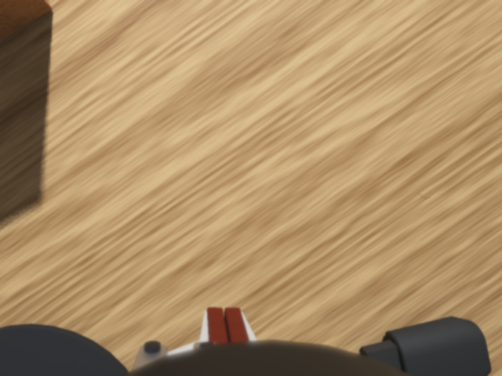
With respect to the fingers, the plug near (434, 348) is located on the right.
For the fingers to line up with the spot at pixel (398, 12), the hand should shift 7.1 centimeters to the right.
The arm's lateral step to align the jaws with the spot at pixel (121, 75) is 3.9 centimeters to the left.
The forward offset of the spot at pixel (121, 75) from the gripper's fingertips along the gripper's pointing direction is 1.8 centimeters.
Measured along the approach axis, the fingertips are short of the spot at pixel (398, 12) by 1.7 centimeters.
